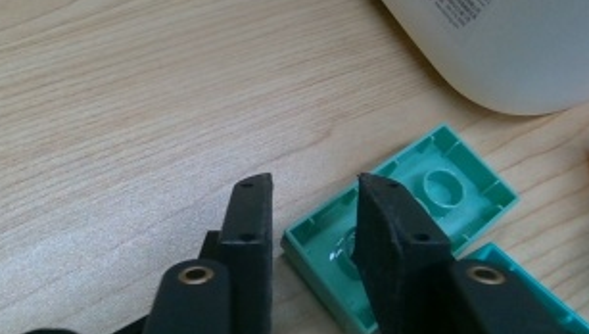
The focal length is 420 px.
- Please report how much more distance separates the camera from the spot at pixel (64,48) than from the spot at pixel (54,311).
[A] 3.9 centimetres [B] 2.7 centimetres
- [A]
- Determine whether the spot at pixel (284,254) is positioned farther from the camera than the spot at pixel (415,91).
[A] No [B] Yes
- [A]
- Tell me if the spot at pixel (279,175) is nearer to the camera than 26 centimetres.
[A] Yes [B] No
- [A]
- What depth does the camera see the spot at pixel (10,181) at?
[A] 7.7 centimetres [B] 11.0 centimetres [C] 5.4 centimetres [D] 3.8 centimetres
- [B]
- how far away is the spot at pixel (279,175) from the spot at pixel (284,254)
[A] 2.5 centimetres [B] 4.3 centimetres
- [A]
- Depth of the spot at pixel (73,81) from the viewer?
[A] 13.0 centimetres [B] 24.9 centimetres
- [A]
